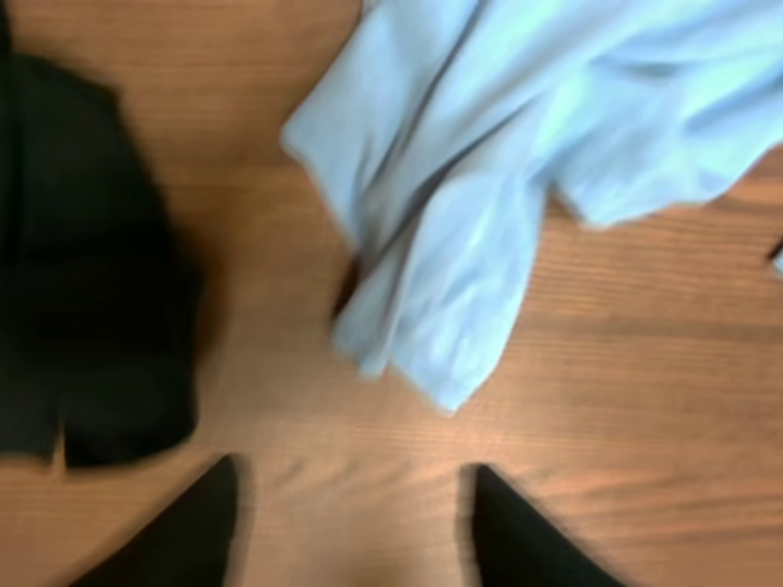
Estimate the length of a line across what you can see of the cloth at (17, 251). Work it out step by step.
Actual size ~ 20.2 cm
Opposite edges: (17, 56), (17, 452)
Size in the image = 452 - 56 = 396 px
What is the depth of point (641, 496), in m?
0.303
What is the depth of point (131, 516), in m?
0.324
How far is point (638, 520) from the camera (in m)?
0.309
